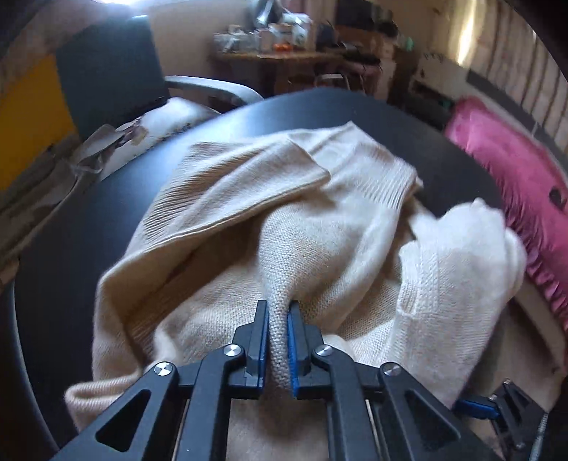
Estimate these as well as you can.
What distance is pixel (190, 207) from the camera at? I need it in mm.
187 mm from the camera.
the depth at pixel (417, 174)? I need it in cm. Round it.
Depth: 30 cm.
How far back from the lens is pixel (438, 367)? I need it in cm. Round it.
Depth: 9 cm.
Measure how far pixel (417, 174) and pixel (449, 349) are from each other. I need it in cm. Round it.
I'd say 29 cm.
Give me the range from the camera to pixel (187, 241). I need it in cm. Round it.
Close to 15 cm.
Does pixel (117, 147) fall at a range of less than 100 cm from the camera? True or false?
true
